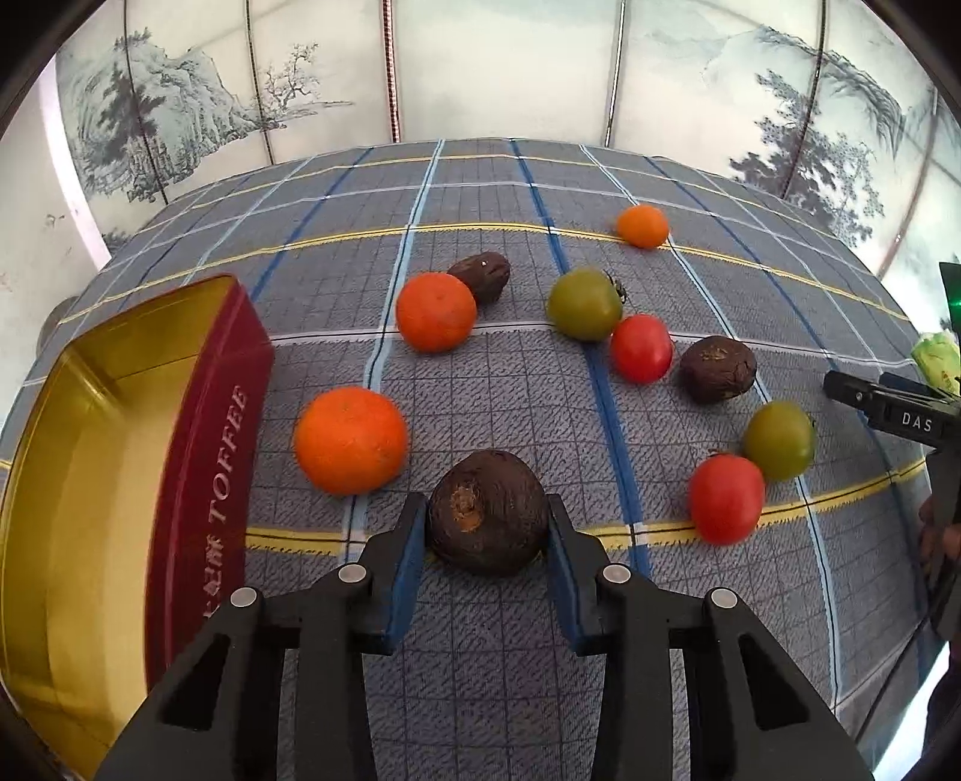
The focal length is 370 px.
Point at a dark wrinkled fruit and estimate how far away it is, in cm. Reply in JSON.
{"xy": [488, 505], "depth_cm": 9.9}
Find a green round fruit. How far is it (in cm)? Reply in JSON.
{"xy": [585, 310], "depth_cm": 15.9}
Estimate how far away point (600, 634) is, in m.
0.06
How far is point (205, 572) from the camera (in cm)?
8.4
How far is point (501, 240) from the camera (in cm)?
23.8
